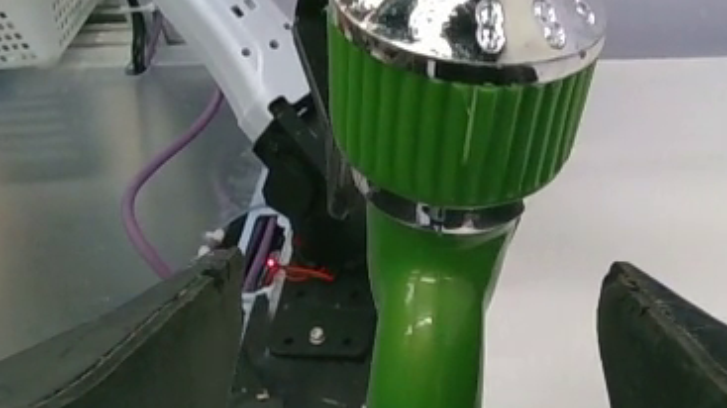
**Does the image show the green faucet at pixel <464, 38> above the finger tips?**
yes

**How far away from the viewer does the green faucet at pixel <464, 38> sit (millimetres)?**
about 92 mm

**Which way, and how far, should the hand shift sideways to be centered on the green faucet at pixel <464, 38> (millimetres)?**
right: 7 mm

